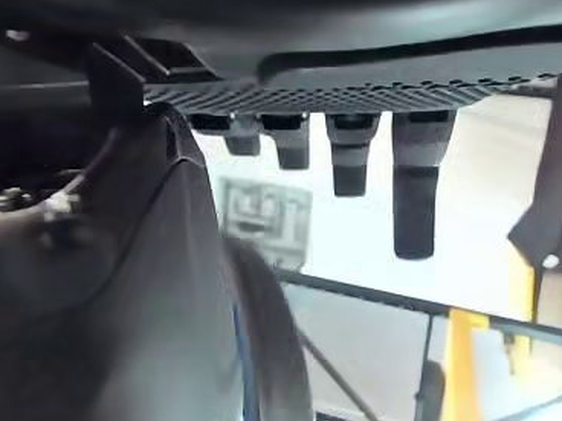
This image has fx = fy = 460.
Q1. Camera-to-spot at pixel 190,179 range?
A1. ~63 millimetres.

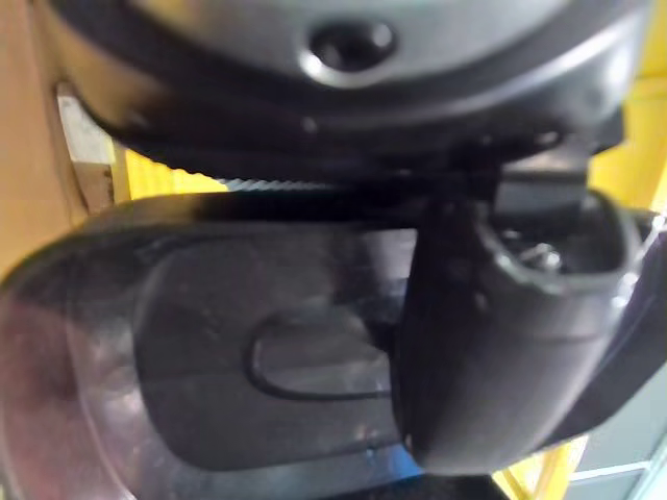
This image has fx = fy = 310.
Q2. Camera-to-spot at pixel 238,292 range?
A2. ~78 millimetres.

